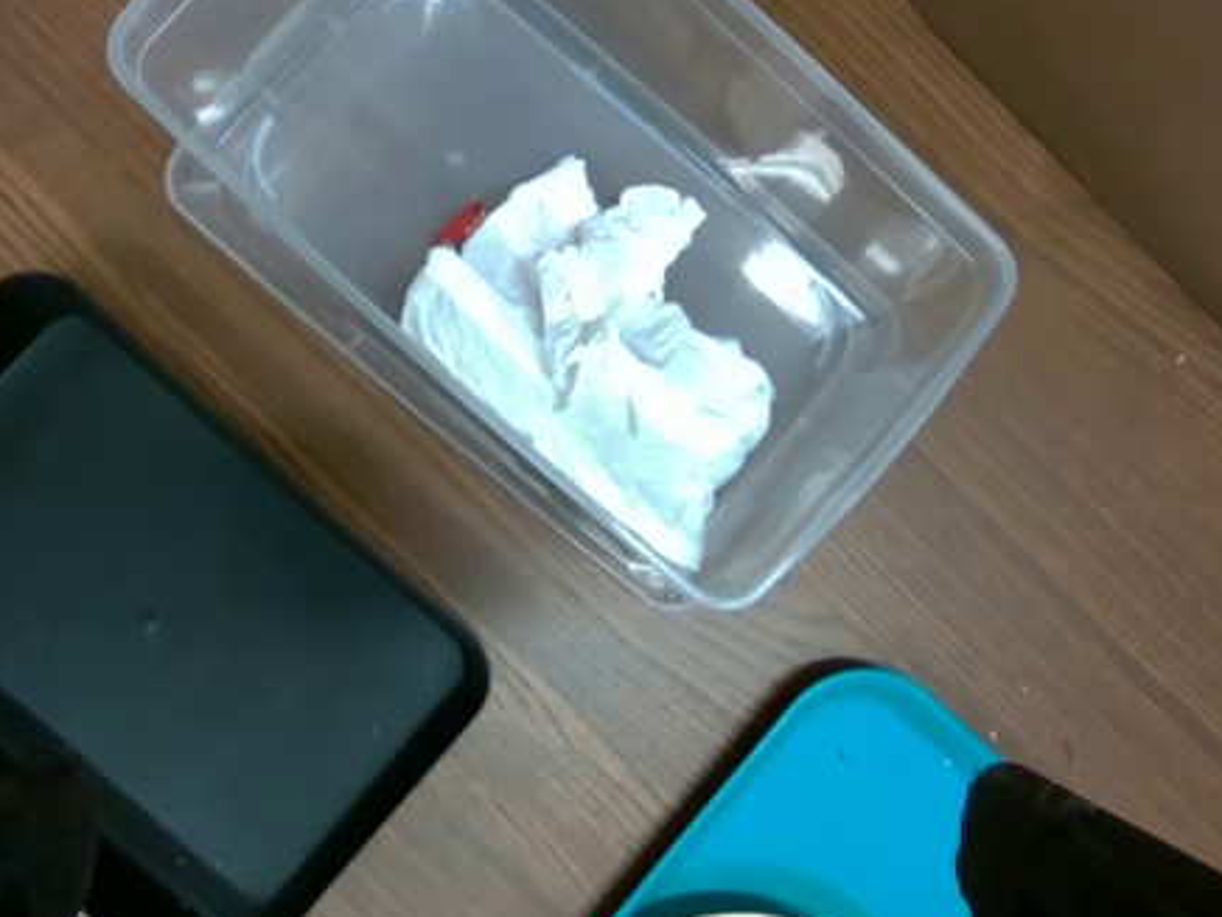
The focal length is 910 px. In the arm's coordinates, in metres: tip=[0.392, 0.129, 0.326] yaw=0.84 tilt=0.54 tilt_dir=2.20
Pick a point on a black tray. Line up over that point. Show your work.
Black tray: pixel (46, 576)
Where the gripper would land: (440, 599)
Offset right in the picture: about -0.176 m
Offset up in the picture: about 0.009 m
Picture right, in the arm's axes = (cos(yaw), sin(yaw)) = (cos(0.84), sin(0.84)) = (0.667, 0.745)
Picture up, in the arm's axes = (-sin(yaw), cos(yaw)) = (-0.745, 0.667)
Move = offset right * picture right + offset up * picture up = -0.176 * (0.667, 0.745) + 0.009 * (-0.745, 0.667) = (-0.124, -0.125) m
New position = tip + move = (0.392, 0.129) + (-0.124, -0.125) = (0.268, 0.004) m
Distance to move = sqrt((-0.124)^2 + (-0.125)^2) = 0.176 m
Lined up to begin with (within 0.02 m)? 0.176 >= 0.02, so no
